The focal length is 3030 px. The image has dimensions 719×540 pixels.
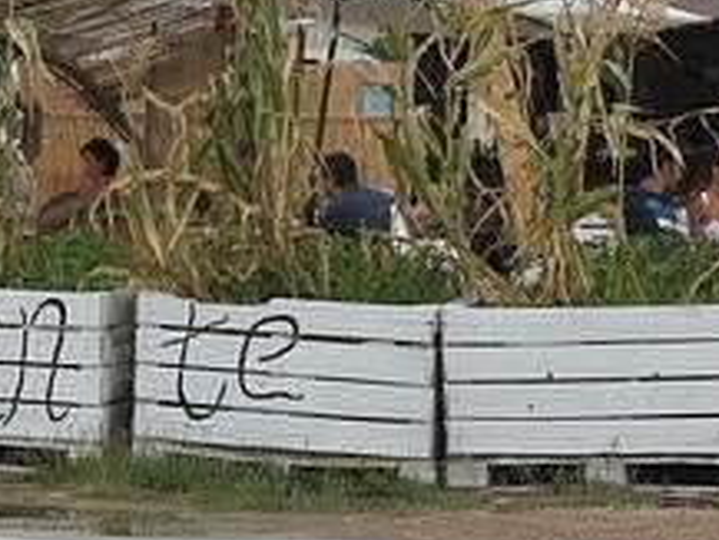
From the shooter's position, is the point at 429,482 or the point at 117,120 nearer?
the point at 429,482

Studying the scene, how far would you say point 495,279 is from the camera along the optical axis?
12432mm

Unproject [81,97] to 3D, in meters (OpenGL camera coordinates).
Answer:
(-2.05, 1.27, -22.34)

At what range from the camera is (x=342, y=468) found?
1218 centimetres

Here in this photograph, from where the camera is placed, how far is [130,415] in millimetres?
12623

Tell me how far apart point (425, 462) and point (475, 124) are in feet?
9.38

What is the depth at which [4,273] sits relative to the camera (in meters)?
12.9

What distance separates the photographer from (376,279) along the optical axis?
41.6 ft

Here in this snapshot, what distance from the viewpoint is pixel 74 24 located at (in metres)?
21.9

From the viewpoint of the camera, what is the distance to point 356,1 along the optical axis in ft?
66.6

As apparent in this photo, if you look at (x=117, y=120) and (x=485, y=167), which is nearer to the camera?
(x=485, y=167)

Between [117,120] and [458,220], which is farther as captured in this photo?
[117,120]

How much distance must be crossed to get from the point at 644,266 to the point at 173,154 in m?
2.03

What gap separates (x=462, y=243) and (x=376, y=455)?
98 cm

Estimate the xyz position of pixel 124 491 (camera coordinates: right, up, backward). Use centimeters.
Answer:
(-93, -88, -1205)

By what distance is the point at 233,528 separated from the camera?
11275 millimetres

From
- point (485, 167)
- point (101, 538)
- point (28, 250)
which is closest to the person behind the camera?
point (101, 538)

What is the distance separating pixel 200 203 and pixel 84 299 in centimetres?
106

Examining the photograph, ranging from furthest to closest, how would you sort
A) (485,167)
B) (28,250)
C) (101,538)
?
(485,167) > (28,250) > (101,538)

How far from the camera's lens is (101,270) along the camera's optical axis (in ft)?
42.0

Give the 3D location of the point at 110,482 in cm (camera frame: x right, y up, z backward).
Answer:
(-99, -85, -1215)

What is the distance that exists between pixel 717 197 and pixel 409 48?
482 centimetres

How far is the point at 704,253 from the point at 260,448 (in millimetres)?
2106
